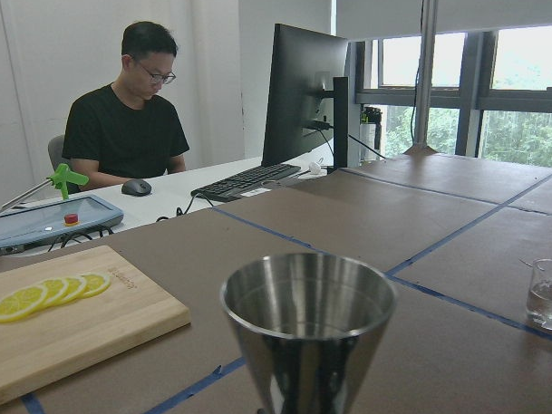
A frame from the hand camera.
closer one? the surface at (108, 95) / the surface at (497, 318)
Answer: Pretty sure it's the surface at (497, 318).
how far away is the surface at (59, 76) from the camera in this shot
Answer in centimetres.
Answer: Looks like 231.2cm.
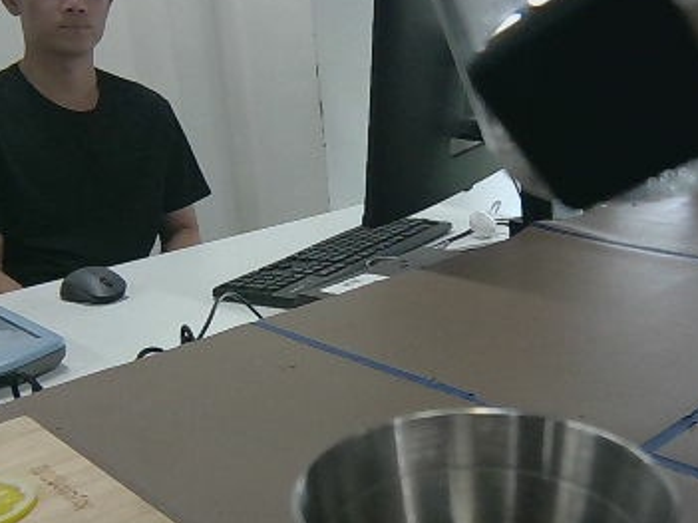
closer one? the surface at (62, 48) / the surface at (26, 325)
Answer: Pretty sure it's the surface at (26, 325).
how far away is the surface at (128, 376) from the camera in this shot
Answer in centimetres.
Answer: Looks like 72.9cm.
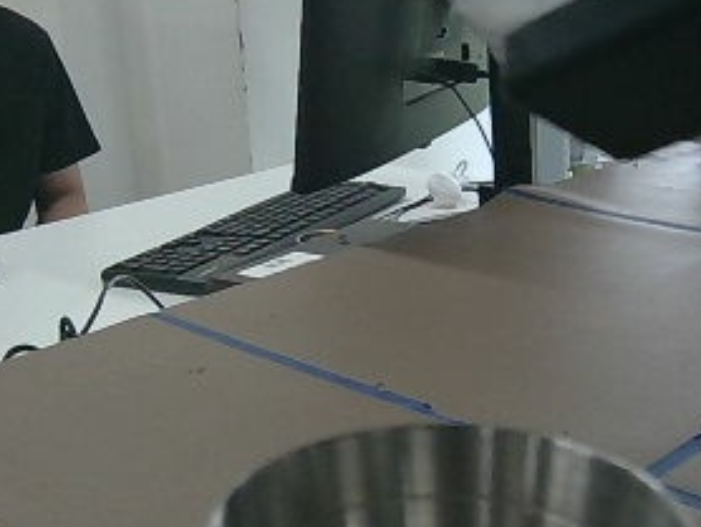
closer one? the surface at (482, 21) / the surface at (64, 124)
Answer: Pretty sure it's the surface at (482, 21).
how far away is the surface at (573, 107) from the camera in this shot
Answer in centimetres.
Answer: Looks like 12.4cm.
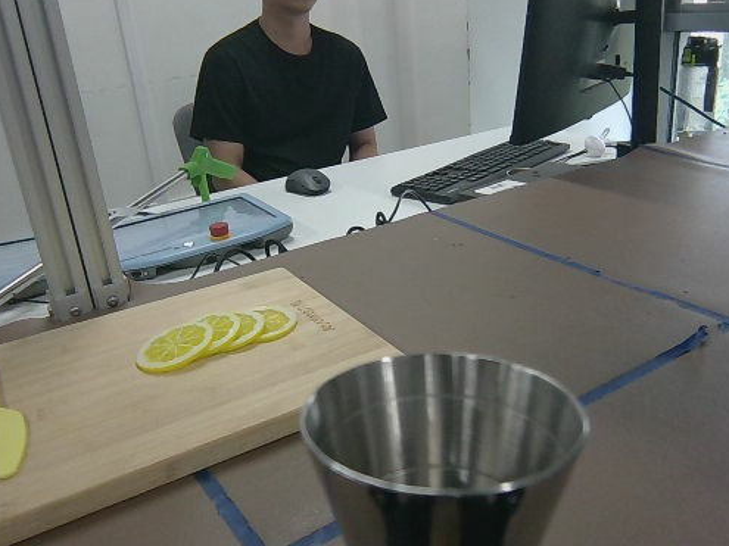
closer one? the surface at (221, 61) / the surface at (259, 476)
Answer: Pretty sure it's the surface at (259, 476).
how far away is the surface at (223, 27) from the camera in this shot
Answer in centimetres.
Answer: Looks like 255.6cm.
